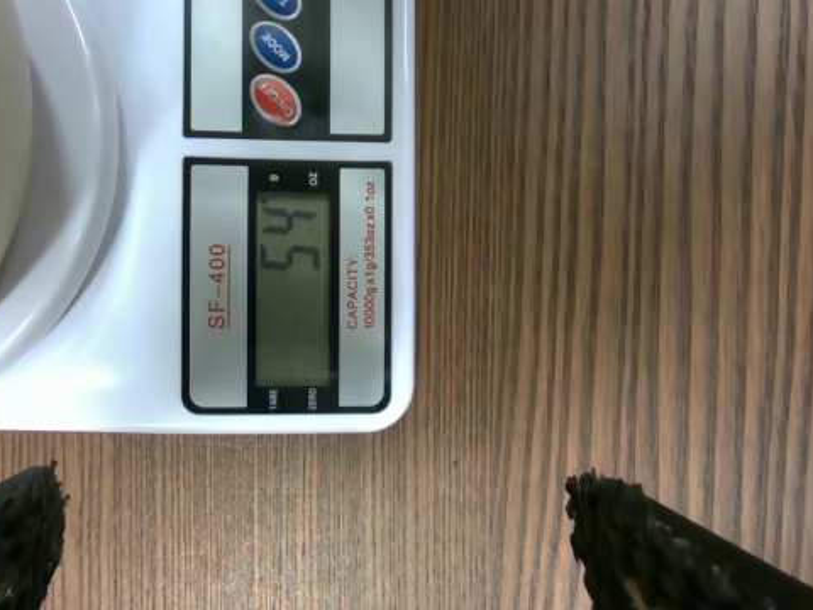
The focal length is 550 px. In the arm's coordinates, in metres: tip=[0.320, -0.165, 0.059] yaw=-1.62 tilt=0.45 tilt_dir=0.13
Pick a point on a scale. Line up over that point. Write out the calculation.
Scale: pixel (129, 358)
Going straight down, the gripper lands at: (345, 429)
Offset right in the image ≈ -0.057 m
Offset up in the image ≈ 0.019 m
Image right, in the arm's axes = (cos(yaw), sin(yaw)) = (cos(-1.62), sin(-1.62)) = (-0.049, -0.999)
Image up, in the arm's axes = (-sin(yaw), cos(yaw)) = (0.999, -0.049)
Move = offset right · image right + offset up · image up = -0.057 · (-0.049, -0.999) + 0.019 · (0.999, -0.049) = (0.022, 0.056) m
Target = tip + move = (0.320, -0.165) + (0.022, 0.056) = (0.342, -0.109) m
Length of the move = √(0.022² + 0.056²) = 0.060 m
Lined up already (within 0.02 m)? 0.060 ≥ 0.02, so no
